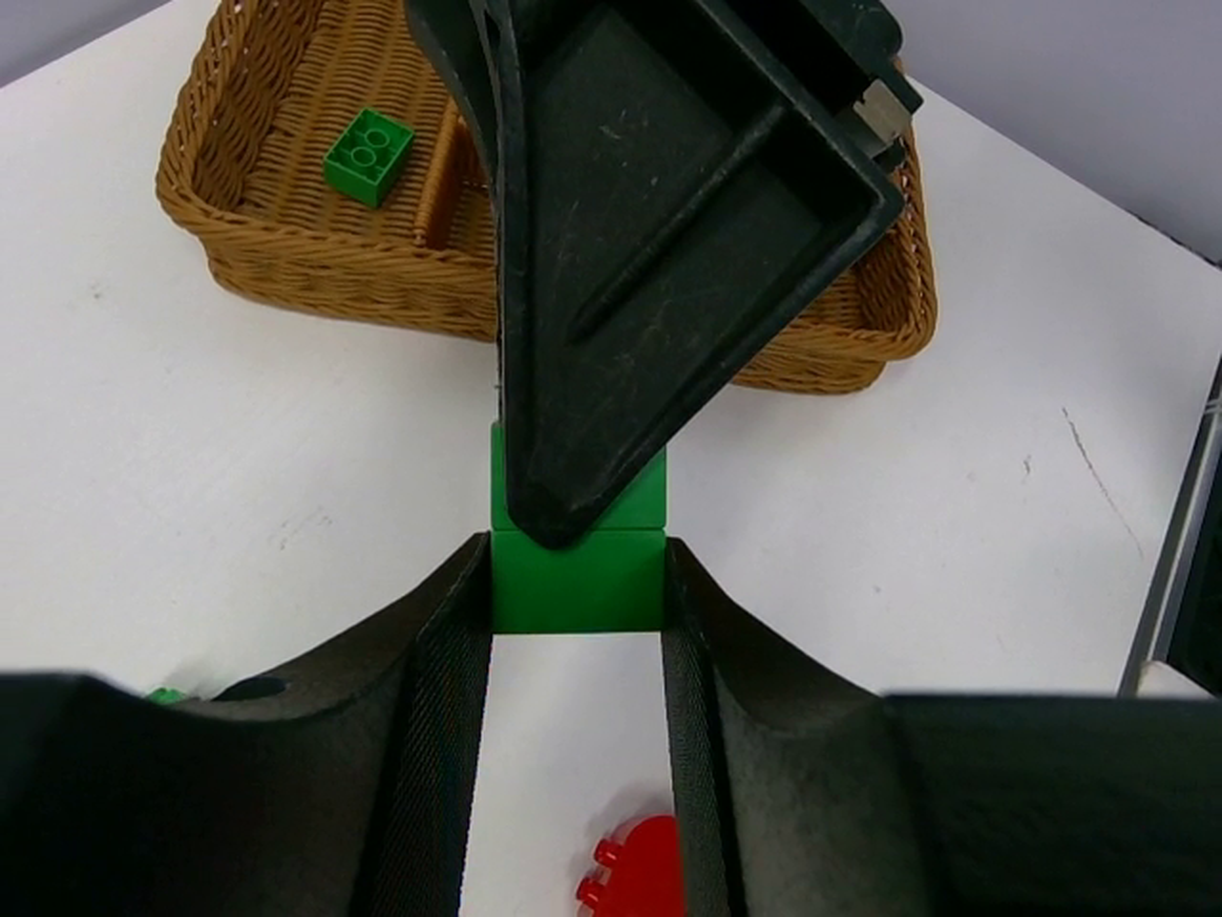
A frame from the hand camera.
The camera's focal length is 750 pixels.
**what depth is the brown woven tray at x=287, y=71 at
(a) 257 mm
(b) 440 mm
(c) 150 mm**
(b)

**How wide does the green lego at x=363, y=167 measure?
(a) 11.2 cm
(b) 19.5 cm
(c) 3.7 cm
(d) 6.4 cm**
(c)

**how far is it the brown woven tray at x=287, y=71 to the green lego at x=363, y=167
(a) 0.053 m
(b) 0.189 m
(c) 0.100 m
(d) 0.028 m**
(c)

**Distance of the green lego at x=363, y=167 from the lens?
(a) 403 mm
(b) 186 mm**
(a)

